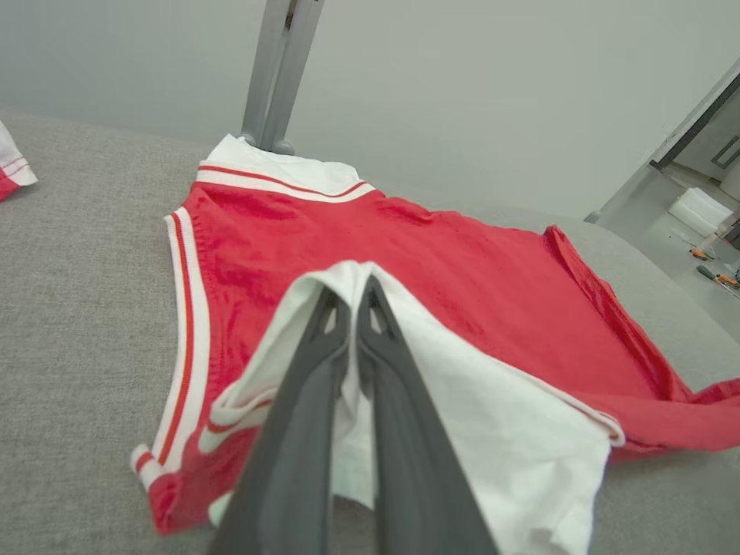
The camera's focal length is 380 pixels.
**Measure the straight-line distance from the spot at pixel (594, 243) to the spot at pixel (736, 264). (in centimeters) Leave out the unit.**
290

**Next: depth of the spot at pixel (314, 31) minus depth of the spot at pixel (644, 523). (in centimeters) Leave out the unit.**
32

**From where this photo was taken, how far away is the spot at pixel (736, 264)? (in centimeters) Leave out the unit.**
255

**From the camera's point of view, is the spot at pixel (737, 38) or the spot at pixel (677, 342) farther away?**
spot at pixel (737, 38)

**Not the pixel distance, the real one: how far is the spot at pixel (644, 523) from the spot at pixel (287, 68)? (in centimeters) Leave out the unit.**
66

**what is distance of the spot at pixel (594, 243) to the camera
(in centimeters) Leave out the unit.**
55

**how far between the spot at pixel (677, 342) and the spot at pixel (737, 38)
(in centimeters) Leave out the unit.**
88

